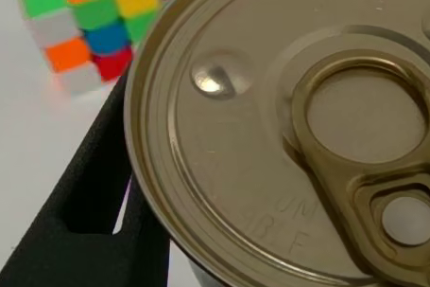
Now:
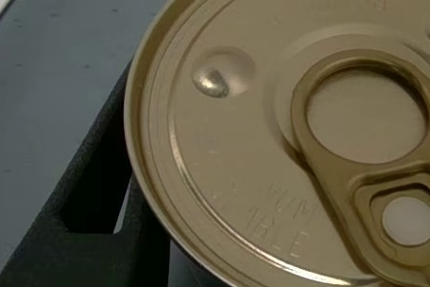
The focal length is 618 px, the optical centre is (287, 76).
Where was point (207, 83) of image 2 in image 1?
moved
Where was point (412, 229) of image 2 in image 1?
moved
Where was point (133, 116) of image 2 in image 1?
on the gripper
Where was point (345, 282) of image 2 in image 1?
moved
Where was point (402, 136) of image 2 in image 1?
moved
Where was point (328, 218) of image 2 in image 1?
moved
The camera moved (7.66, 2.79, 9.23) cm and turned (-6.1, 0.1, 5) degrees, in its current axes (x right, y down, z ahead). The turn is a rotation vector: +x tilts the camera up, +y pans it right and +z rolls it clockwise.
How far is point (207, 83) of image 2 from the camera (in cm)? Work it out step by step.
Same point in image 1: it moved, so can't triangulate
Depth ≈ 9.7 cm
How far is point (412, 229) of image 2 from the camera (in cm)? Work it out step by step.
Same point in image 1: it moved, so can't triangulate
Depth ≈ 8.4 cm
